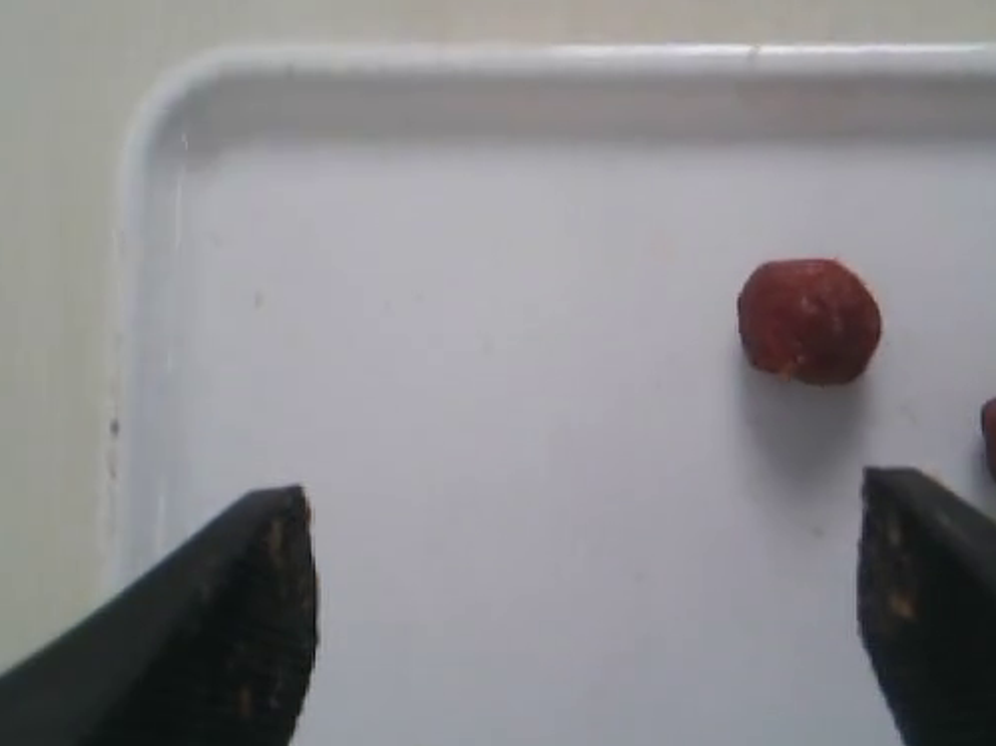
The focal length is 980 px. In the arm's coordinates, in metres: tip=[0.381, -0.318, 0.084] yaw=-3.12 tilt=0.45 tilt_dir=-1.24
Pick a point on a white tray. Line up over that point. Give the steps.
White tray: at (432, 282)
Where the gripper would land: (637, 461)
Offset right in the image ≈ -0.047 m
Offset up in the image ≈ 0.040 m
Image right, in the arm's axes = (cos(yaw), sin(yaw)) = (cos(-3.12), sin(-3.12)) = (-1.000, -0.022)
Image up, in the arm's axes = (-sin(yaw), cos(yaw)) = (0.022, -1.000)
Move = offset right × image right + offset up × image up = -0.047 × (-1.000, -0.022) + 0.040 × (0.022, -1.000) = (0.048, -0.039) m
Goal = tip + move = (0.381, -0.318) + (0.048, -0.039) = (0.429, -0.357) m
Length of the move = √(0.048² + (-0.039)²) = 0.062 m
Already lined up (within 0.02 m)? 0.062 ≥ 0.02, so no
